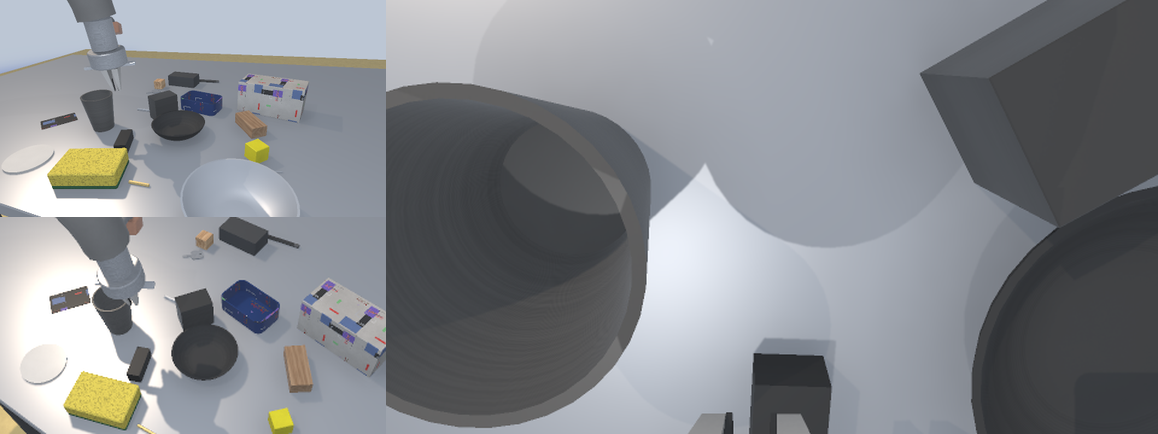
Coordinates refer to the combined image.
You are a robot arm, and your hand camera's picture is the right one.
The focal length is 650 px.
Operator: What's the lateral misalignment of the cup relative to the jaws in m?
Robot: 0.079 meters to the left
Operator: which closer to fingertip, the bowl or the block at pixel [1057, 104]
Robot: the block
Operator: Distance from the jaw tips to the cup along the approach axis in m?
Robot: approximately 0.083 meters
